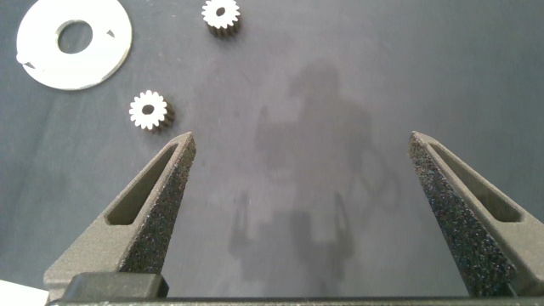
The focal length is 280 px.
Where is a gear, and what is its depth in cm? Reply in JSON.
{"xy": [222, 14], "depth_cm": 33.8}
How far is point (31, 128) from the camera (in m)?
0.33
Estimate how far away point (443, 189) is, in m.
0.10
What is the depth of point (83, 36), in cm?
34.9
